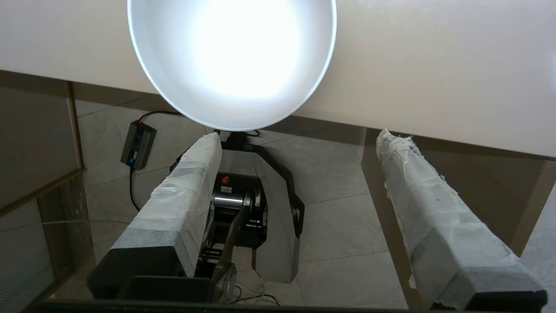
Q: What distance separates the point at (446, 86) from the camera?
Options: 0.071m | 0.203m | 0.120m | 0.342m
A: 0.203m
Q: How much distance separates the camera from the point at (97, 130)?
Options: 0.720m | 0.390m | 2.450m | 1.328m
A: 1.328m
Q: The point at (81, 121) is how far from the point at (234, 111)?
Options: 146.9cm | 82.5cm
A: 146.9cm
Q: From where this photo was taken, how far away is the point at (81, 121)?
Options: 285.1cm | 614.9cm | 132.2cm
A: 132.2cm
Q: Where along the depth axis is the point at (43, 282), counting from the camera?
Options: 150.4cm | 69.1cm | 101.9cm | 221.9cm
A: 150.4cm
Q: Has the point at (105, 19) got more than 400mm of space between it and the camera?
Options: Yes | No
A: No
